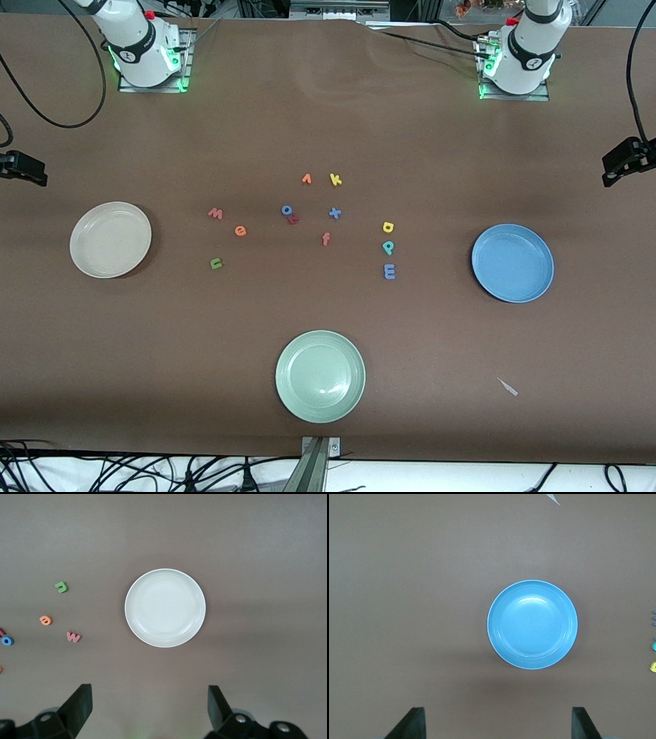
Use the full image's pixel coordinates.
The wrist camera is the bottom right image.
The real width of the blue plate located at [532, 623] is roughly 7.8 in.
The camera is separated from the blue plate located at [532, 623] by 22.0 in.
